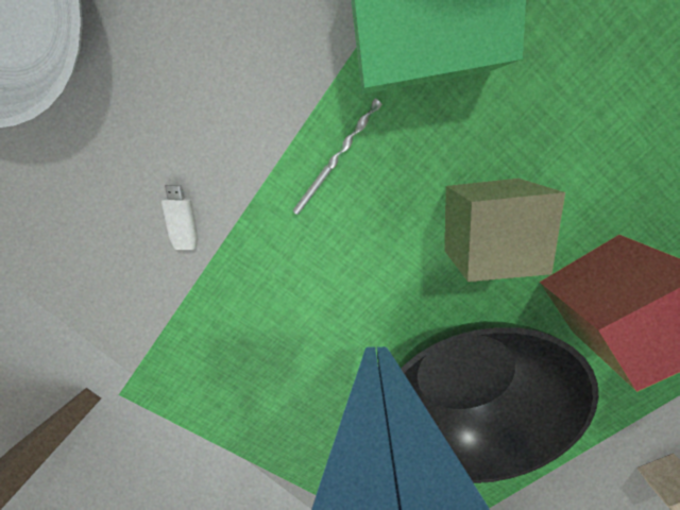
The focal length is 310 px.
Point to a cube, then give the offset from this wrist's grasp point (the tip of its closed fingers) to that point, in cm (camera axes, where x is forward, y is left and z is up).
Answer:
[624, 307], offset (-1.1, -10.4, 2.1)

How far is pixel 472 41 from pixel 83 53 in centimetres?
16.1

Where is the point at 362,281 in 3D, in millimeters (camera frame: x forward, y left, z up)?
(174, -13, -15)

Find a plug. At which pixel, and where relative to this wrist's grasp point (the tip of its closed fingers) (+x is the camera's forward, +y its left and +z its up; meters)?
(179,218), offset (0.015, 0.098, 0.062)

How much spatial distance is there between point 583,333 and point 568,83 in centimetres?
12.0

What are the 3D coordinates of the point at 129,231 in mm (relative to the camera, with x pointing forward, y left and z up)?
(167, 114, 13)

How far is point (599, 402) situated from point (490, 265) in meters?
0.161

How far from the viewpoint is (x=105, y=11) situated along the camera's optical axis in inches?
5.08

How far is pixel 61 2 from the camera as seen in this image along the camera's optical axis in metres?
0.124

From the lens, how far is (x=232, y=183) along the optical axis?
6.11 inches

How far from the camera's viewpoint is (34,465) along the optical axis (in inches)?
45.97

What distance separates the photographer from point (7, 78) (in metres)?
0.135

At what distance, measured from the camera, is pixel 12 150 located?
0.498ft

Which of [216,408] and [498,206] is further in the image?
[216,408]

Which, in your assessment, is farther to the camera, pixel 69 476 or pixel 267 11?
pixel 69 476

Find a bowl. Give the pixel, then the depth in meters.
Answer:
(503,395), 0.198 meters

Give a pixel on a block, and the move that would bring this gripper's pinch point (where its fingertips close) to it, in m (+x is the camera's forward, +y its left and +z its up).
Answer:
(502,228), offset (-0.018, -0.048, 0.054)

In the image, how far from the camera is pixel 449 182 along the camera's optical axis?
15.2cm

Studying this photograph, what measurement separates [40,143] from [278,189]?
117 millimetres

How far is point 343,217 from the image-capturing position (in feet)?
0.525
